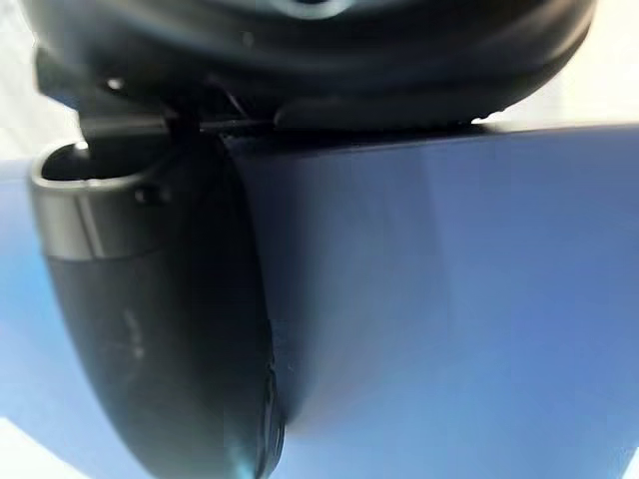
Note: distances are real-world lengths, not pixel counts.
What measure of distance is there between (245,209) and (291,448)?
99 millimetres

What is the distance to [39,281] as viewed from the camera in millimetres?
105

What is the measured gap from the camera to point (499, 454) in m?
0.118

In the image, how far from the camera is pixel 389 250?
7.6 cm

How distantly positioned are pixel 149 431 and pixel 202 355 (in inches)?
0.85

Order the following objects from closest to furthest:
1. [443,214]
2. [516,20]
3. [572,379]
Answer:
1. [516,20]
2. [443,214]
3. [572,379]

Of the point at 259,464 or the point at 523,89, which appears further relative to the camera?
the point at 259,464

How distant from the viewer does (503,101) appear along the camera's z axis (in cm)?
6.4

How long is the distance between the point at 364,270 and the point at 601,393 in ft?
0.332

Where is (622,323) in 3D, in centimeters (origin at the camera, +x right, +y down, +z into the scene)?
(8.8, 2.3, 8.6)

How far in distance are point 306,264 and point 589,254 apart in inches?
2.82

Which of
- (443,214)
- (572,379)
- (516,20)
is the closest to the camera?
(516,20)

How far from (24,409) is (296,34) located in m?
0.199

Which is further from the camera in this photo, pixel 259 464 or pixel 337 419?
pixel 337 419

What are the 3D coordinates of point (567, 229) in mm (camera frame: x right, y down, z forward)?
(59, -4, 73)

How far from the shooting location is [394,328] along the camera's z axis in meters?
0.094

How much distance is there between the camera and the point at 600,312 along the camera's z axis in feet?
0.277

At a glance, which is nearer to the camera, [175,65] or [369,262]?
[175,65]

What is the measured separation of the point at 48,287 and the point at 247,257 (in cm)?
8.7

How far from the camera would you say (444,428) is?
111 mm

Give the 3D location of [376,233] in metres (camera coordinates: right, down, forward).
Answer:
(0.013, -0.003, 0.074)

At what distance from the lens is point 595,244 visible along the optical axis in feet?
0.243

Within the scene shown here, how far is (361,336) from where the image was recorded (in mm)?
95
